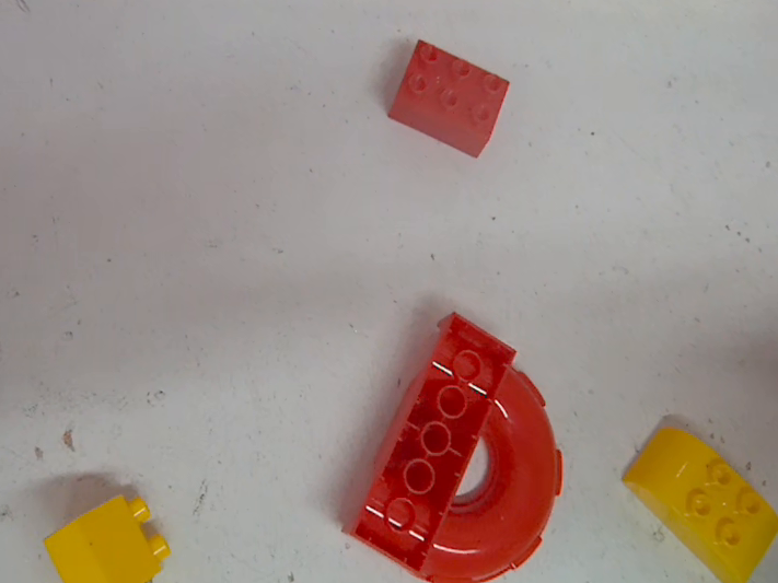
Query: Grasp planning: width of the yellow lego near (684, 484)? Answer in a sentence.
Result: In reality, the yellow lego near (684, 484) is 3.5 cm wide.
Query: Checking: how far is the yellow lego near (684, 484) from my camera right now? Answer in a sentence.
Result: Relative to the camera, the yellow lego near (684, 484) sits at a depth of 31.1 cm.
